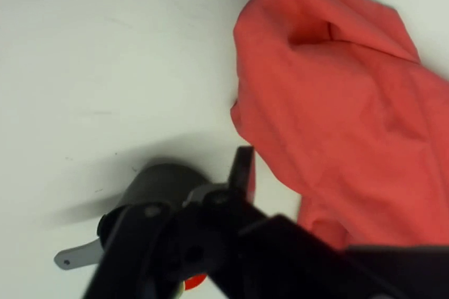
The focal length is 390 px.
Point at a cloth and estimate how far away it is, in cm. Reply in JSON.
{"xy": [360, 127], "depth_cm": 34.2}
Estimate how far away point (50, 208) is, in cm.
48.5
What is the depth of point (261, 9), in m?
0.328
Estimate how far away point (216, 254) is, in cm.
11.7
